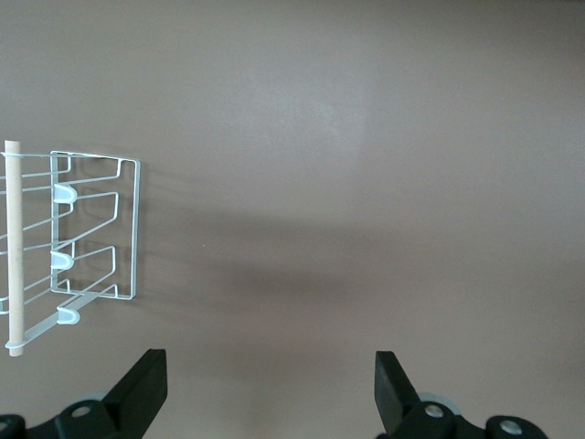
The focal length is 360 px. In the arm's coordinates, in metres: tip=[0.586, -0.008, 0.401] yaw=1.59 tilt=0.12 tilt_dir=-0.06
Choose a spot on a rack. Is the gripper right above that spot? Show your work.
Rack: at (69, 261)
Spot straight below the gripper: (291, 210)
Offset right in the picture: about -0.260 m
Offset up in the picture: about -0.031 m
Picture right, in the arm's axes = (cos(yaw), sin(yaw)) = (cos(1.59), sin(1.59)) = (-0.019, 1.000)
Picture up, in the arm's axes = (-sin(yaw), cos(yaw)) = (-1.000, -0.019)
Move = offset right * picture right + offset up * picture up = -0.260 * (-0.019, 1.000) + (-0.031) * (-1.000, -0.019) = (0.036, -0.259) m
Goal = tip + move = (0.586, -0.008) + (0.036, -0.259) = (0.622, -0.267) m
Length of the move = sqrt(0.036^2 + (-0.259)^2) = 0.261 m
Lined up (within 0.02 m)? 0.261 >= 0.02, so no
